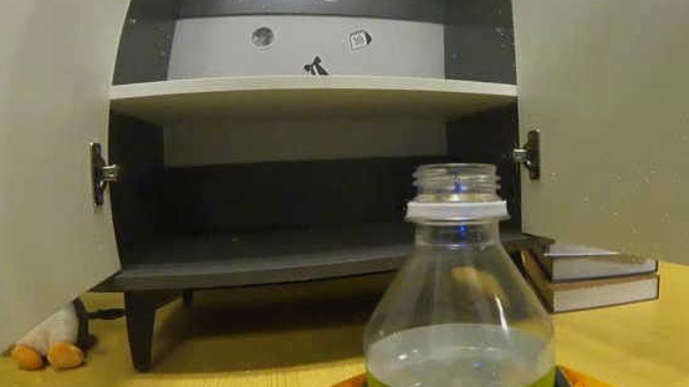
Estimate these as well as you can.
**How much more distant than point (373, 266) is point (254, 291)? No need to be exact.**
0.26 metres

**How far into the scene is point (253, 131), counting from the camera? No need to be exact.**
0.61 metres

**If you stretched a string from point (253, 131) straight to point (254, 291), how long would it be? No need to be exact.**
0.30 metres

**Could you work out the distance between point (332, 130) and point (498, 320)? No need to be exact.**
0.56 metres

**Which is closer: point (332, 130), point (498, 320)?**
point (498, 320)

